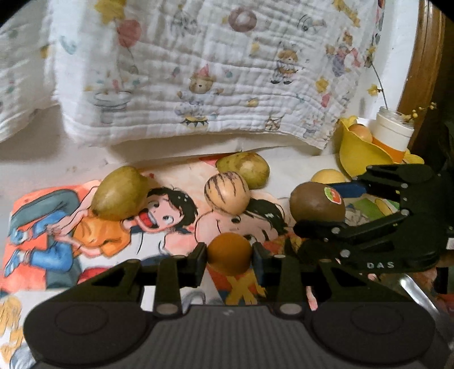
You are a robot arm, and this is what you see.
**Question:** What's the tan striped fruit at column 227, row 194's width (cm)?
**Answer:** Approx. 5.4 cm.

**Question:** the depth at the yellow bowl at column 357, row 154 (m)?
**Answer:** Approx. 0.328 m.

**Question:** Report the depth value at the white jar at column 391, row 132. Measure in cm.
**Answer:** Approx. 28.1 cm.

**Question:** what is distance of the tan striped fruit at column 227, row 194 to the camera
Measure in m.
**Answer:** Approx. 0.229 m.

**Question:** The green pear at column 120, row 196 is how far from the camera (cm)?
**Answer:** Approx. 19.7 cm.

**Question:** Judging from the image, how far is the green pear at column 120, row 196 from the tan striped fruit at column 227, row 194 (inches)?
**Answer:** Approx. 4.5 in.

